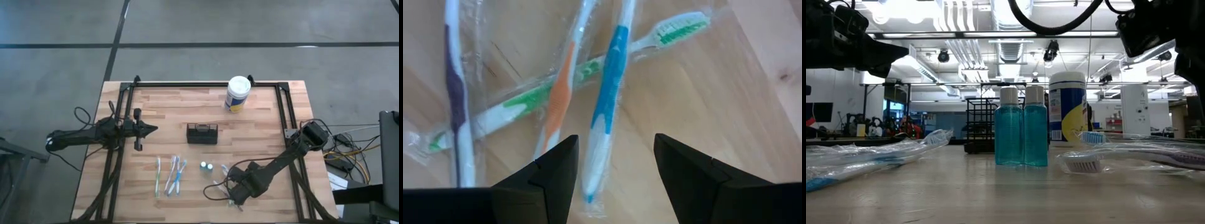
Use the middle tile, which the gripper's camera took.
I want to know how far the blue-handled toothbrush seen at column 605, row 106 is from the camera.
A: 25 cm B: 6 cm C: 12 cm
C: 12 cm
Verify: TCP axis passes within 3 cm of the blue-handled toothbrush seen at column 605, row 106.
A: No B: Yes
B: Yes
